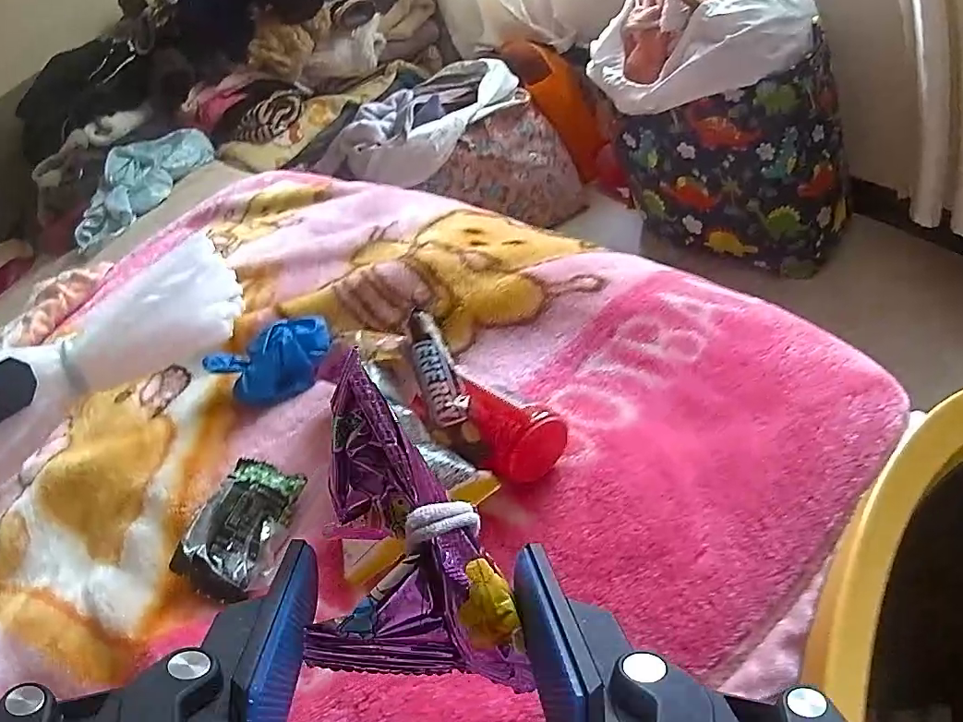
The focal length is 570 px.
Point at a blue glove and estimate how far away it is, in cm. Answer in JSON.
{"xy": [281, 360], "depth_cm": 33.3}
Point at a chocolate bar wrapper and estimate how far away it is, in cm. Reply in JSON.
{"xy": [434, 384], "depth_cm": 24.1}
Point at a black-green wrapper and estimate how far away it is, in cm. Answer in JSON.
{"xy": [240, 517], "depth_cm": 25.8}
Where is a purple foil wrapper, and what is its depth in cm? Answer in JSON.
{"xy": [379, 466], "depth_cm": 12.3}
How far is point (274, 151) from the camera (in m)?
1.461
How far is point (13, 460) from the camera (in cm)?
16.6
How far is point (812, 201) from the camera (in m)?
0.839
